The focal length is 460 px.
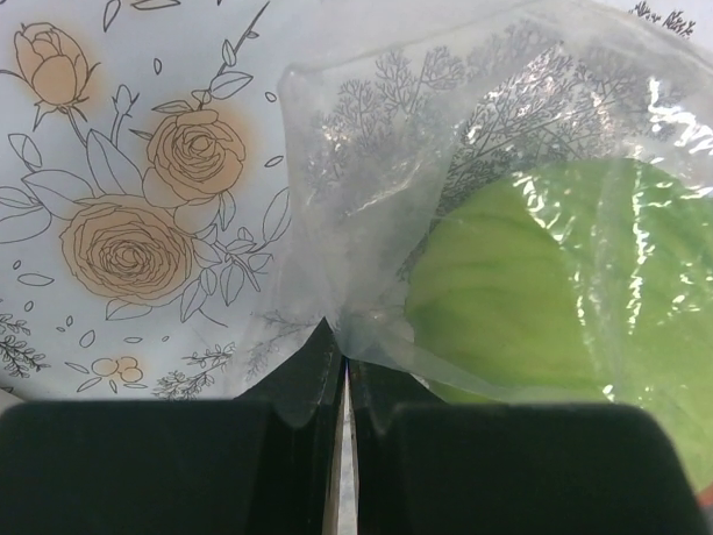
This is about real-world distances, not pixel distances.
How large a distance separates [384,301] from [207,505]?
121 mm

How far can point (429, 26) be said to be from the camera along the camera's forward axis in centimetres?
12.5

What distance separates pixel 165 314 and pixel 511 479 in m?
0.151

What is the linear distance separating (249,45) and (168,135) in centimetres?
3.4

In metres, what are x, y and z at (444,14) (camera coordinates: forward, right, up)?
(0.124, 0.024, 0.069)

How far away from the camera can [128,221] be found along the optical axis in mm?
138

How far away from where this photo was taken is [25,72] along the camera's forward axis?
4.40 inches

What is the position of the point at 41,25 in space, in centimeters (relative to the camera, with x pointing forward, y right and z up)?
(10.7, -7.6, 5.8)

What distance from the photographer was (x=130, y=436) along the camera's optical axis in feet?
0.103

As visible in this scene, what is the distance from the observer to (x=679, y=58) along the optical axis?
0.137m

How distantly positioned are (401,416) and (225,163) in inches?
4.61

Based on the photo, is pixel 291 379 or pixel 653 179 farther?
pixel 653 179

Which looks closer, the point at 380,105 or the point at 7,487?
the point at 7,487

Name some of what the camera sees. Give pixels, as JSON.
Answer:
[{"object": "pale green cabbage-like plastic ball", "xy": [534, 286]}]

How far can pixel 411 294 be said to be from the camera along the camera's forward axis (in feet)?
0.484

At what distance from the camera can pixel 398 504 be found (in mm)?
36

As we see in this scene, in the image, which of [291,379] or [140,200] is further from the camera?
[140,200]

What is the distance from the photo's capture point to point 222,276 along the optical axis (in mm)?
156
